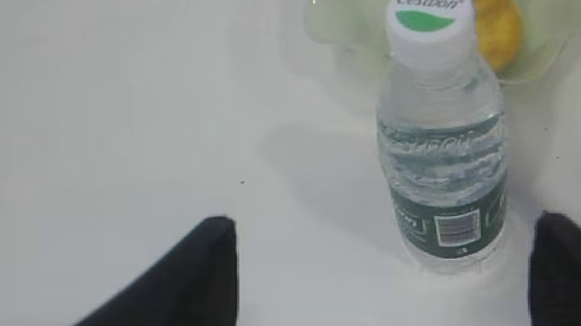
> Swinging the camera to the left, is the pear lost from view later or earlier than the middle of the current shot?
earlier
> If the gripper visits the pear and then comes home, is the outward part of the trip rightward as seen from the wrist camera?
yes
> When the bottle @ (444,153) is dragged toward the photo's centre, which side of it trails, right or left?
right
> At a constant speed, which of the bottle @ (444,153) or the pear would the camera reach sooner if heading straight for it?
the bottle
